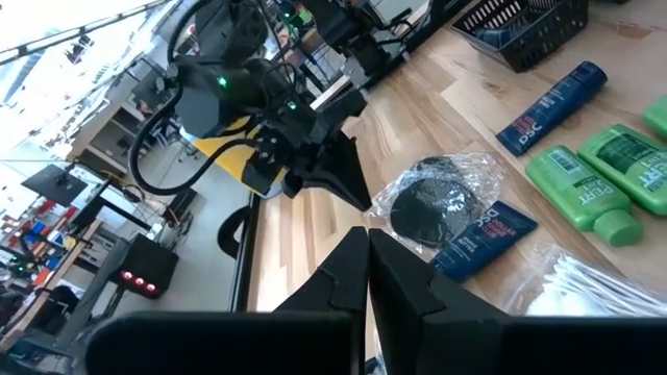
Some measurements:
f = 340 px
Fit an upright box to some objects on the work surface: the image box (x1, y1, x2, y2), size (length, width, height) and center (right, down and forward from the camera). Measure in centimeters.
- green shampoo bottle: [525, 146, 643, 247]; [9.2, 3.8, 2.8]; [19.2, 0.8, 25.9] cm

